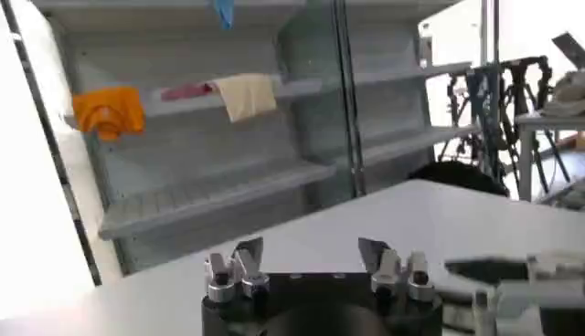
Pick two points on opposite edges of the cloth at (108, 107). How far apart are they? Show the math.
Real span ≈ 15.0 cm
Edges: (104, 89), (115, 138)
Span in pixels = √((115 - 104)² + (138 - 89)²) = 50 px
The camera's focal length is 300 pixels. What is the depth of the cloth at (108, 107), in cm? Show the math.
Distance = focal length × real span / span in pixels = 300 × 15.0 / 50 = 90.0 cm
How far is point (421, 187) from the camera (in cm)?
71.2
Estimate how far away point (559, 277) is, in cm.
20.7
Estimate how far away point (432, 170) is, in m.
1.667
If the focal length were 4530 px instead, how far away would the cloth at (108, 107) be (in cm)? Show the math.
Distance = focal length × real span / span in pixels = 4530 × 15.0 / 50 = 1359.0 cm
